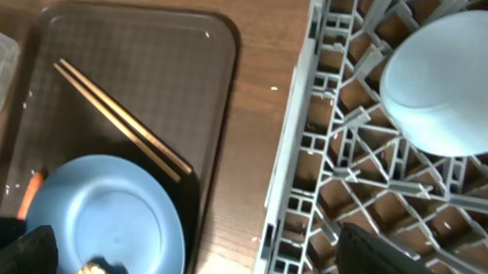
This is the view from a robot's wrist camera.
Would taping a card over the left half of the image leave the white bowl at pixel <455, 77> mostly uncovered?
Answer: yes
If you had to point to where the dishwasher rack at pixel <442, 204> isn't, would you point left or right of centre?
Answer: left
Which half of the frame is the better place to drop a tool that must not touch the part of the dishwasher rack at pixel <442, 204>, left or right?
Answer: left
